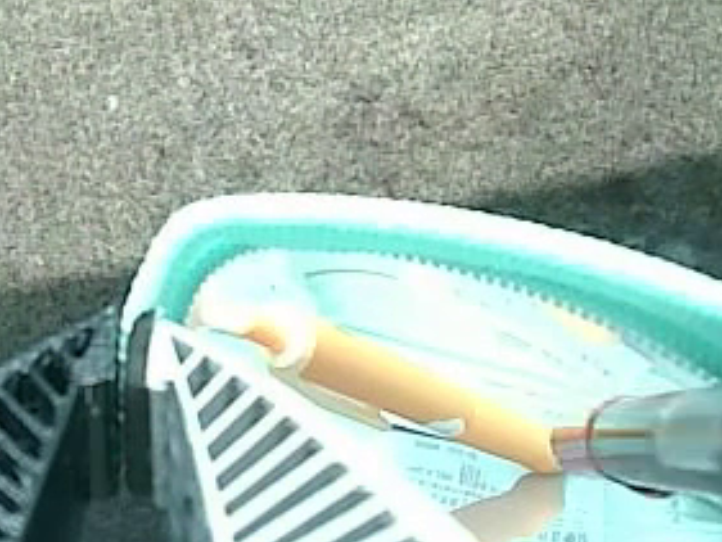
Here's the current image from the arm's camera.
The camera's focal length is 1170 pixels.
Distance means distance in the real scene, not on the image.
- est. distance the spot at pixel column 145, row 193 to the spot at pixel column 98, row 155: 1.3cm
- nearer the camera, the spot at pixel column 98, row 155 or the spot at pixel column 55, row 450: the spot at pixel column 55, row 450
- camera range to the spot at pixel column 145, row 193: 25.6cm
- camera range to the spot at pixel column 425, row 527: 10.6cm
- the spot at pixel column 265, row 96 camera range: 25.7cm
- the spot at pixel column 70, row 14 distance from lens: 24.9cm
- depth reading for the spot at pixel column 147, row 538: 25.2cm
